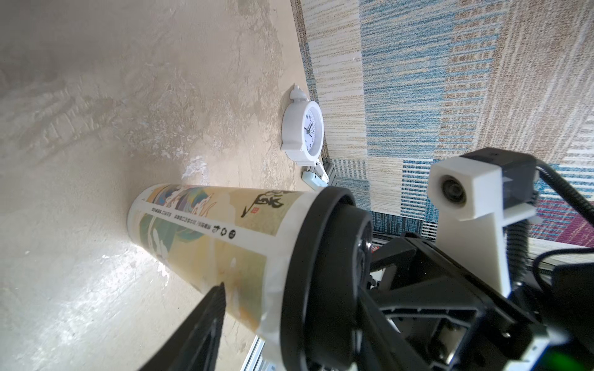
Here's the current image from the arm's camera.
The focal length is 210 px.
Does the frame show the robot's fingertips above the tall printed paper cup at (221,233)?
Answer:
nope
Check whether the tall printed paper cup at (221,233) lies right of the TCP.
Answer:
nope
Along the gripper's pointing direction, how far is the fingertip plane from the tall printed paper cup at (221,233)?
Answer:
approximately 0.02 meters
